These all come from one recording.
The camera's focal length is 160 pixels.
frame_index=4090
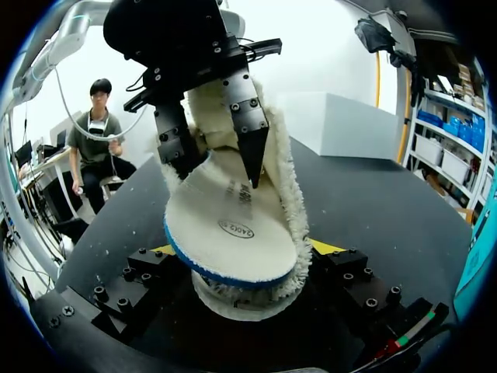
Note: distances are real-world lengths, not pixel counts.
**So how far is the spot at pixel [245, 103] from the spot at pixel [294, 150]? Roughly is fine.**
11 in.

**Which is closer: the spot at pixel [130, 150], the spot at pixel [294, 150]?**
The spot at pixel [294, 150].

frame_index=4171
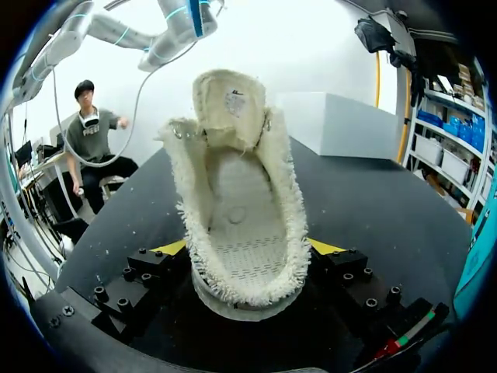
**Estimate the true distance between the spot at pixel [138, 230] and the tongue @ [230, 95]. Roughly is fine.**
7 in.

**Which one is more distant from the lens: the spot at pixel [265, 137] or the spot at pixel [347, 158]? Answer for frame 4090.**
The spot at pixel [347, 158].

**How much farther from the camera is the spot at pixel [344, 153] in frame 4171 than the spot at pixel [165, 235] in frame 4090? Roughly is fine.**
8 in.

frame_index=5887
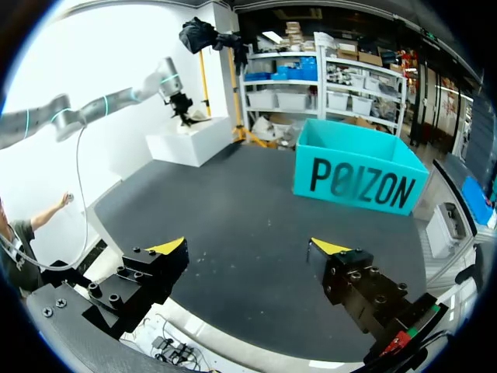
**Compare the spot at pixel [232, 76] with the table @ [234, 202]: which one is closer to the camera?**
The table @ [234, 202].

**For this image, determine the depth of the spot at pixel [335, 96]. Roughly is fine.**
66 in.

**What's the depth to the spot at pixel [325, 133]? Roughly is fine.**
23 in.

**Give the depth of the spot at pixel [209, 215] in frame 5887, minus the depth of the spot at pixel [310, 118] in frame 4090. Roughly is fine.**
3 in.

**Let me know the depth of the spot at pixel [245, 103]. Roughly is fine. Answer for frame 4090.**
4 in.

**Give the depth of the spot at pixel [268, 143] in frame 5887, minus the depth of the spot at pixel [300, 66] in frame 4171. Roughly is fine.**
49 in.

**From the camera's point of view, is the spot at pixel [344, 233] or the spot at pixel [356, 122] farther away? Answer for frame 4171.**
The spot at pixel [356, 122].

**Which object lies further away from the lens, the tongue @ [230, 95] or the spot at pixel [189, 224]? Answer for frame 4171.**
The tongue @ [230, 95].

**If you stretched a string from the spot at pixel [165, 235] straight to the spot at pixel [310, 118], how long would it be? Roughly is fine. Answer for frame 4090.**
15 in.

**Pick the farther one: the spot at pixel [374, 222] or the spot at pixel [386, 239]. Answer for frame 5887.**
The spot at pixel [374, 222].

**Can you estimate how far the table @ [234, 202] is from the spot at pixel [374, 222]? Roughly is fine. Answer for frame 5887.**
16 in.

